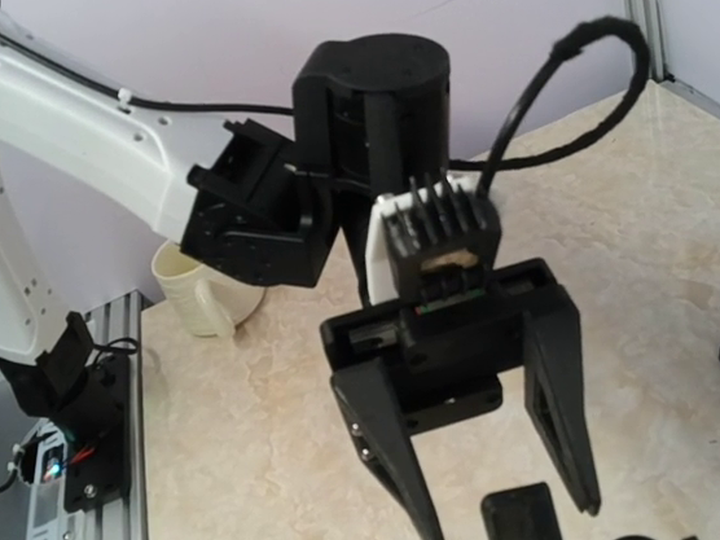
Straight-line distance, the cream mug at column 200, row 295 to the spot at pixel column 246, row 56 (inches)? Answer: 10.6 inches
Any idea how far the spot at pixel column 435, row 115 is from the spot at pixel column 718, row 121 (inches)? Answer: 21.8 inches
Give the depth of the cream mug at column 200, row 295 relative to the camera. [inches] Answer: 25.2 inches
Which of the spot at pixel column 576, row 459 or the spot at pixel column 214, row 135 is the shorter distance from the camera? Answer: the spot at pixel column 576, row 459
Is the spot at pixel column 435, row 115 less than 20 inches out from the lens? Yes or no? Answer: yes
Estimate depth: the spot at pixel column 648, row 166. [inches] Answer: 26.4 inches
